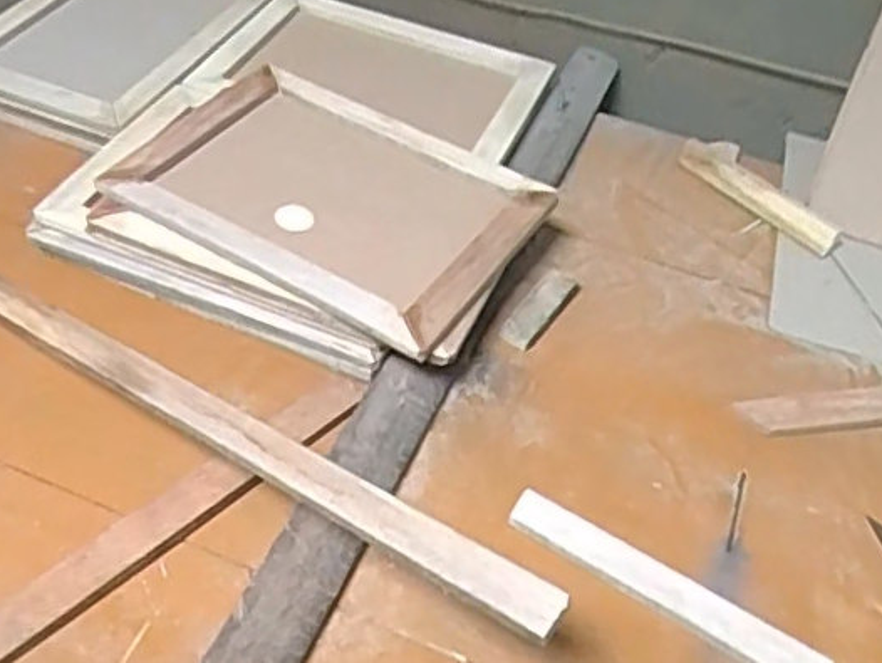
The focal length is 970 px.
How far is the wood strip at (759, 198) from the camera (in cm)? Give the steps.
Opposite edges: (687, 140), (836, 244)
Actual span ≈ 16.4 cm
Span in pixels = sqrt((836 - 687)^2 + (244 - 140)^2) = 182 px
Distance = focal length * actual span / span in pixels = 970 * 16.4 / 182 = 87.4 cm
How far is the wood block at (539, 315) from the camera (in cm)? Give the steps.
Opposite edges: (568, 274), (510, 345)
Actual span ≈ 7.1 cm
Span in pixels = sqrt((568 - 510)^2 + (345 - 274)^2) = 92 px
Distance = focal length * actual span / span in pixels = 970 * 7.1 / 92 = 74.9 cm
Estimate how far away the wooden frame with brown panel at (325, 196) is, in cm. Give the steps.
Opposite edges: (178, 117), (493, 282)
Actual span ≈ 27.9 cm
Span in pixels = sqrt((493 - 178)^2 + (282 - 117)^2) = 356 px
Distance = focal length * actual span / span in pixels = 970 * 27.9 / 356 = 76.0 cm
